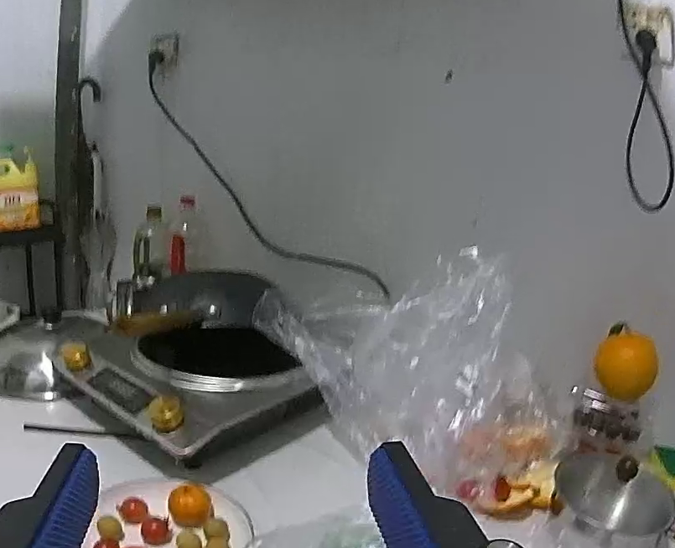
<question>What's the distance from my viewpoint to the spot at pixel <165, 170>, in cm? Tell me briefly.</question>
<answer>Roughly 114.5 cm from the viewpoint.</answer>
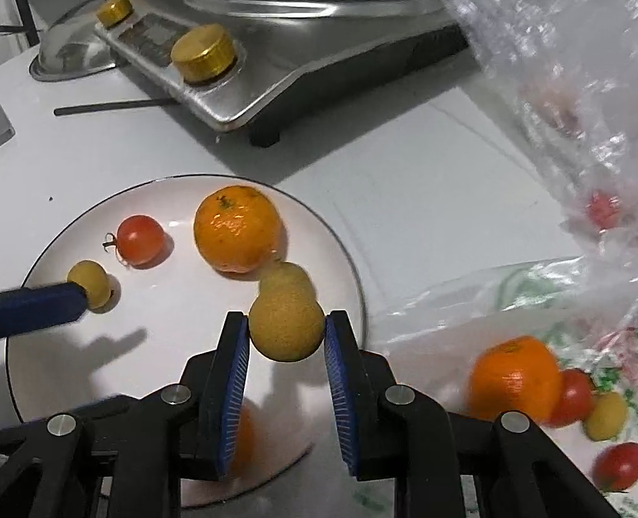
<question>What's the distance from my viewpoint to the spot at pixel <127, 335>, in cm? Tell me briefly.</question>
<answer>Roughly 17.8 cm from the viewpoint.</answer>
